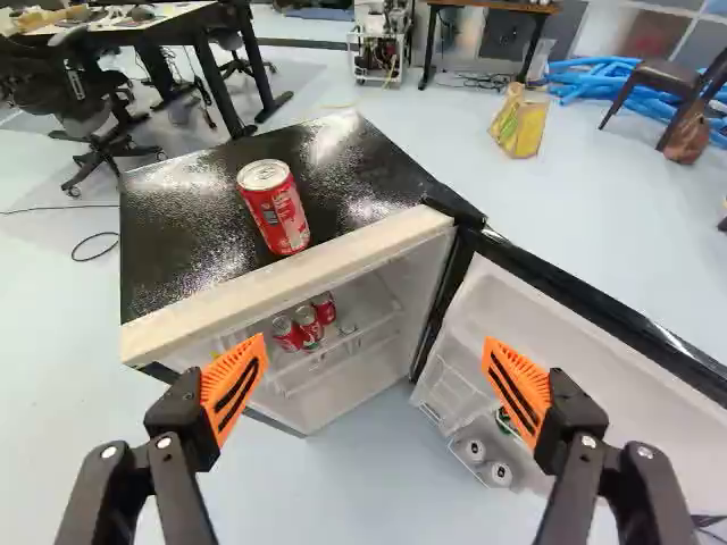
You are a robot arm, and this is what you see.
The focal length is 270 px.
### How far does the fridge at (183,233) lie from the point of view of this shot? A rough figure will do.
I'd say 39 centimeters.

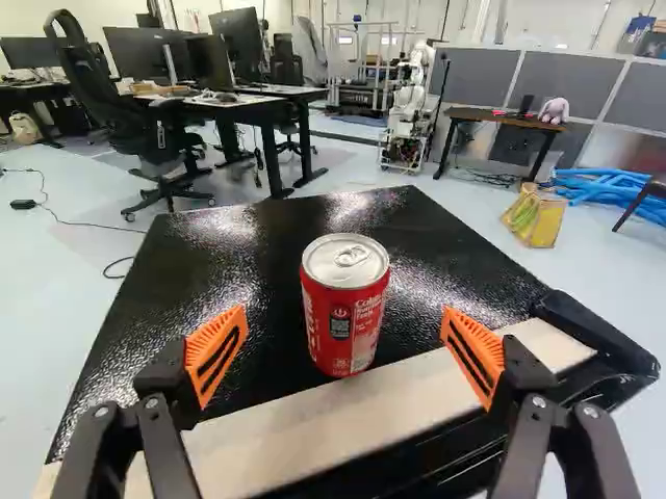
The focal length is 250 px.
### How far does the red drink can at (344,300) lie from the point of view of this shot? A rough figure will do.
I'd say 14 centimeters.

